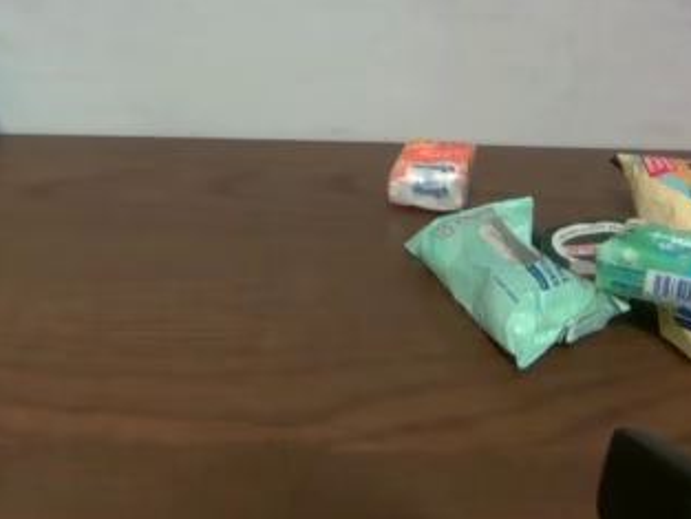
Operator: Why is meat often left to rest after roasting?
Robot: Resting lets the juices settle back through the meat, so fewer run out when it is carved.
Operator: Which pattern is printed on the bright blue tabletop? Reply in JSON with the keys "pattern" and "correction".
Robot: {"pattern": null, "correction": "The tabletop is not bright blue; it is dark brown with a wood-grain look."}
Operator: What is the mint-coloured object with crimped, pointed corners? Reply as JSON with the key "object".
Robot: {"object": "a sealed plastic packet"}
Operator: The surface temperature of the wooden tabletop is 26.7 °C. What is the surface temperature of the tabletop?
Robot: 26.7 °C
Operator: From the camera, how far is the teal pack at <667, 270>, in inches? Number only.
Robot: 15.0
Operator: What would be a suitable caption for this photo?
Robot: Several colourful packaged items sit on a dark wooden surface in front of a pale wall.
